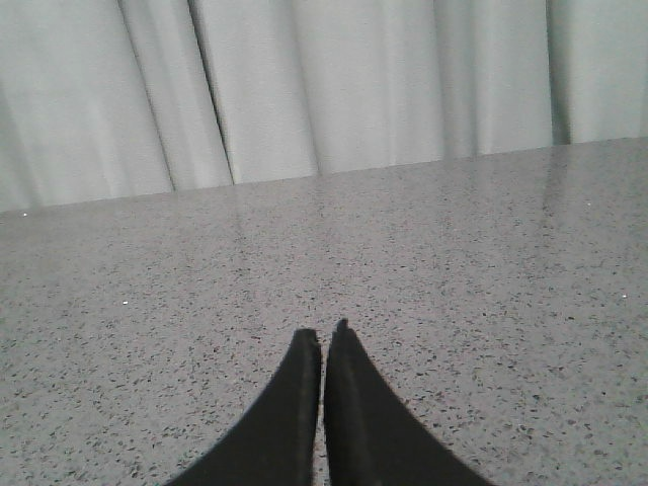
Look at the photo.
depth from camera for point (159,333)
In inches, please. 12.4in
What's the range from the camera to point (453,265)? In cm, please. 35.7cm
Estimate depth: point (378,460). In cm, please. 6.6cm
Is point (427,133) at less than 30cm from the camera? no
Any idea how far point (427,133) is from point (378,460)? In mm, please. 565mm
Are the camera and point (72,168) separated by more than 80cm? no
